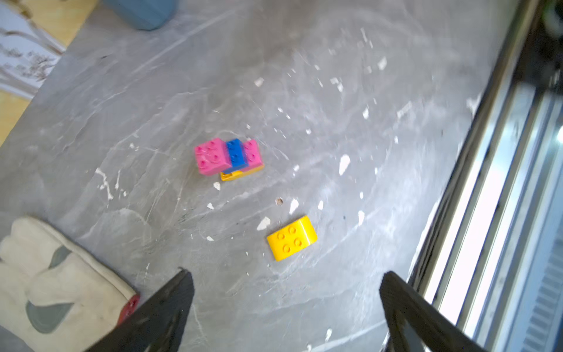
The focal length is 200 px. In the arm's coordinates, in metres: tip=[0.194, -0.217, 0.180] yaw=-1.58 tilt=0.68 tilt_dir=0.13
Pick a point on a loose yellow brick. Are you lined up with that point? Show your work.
Loose yellow brick: at (292, 238)
Spot straight below the gripper: (298, 239)
Offset right in the picture ≈ -0.008 m
Offset up in the picture ≈ 0.001 m
Picture right, in the arm's axes = (cos(yaw), sin(yaw)) = (cos(-1.58), sin(-1.58)) = (-0.009, -1.000)
Picture up, in the arm's axes = (-sin(yaw), cos(yaw)) = (1.000, -0.009)
Move = offset right * picture right + offset up * picture up = -0.008 * (-0.009, -1.000) + 0.001 * (1.000, -0.009) = (0.001, 0.008) m
Target = tip + move = (0.194, -0.217) + (0.001, 0.008) = (0.195, -0.209) m
Length of the move = sqrt(0.001^2 + 0.008^2) = 0.008 m
Lined up (within 0.02 m)? 0.008 < 0.02, so yes
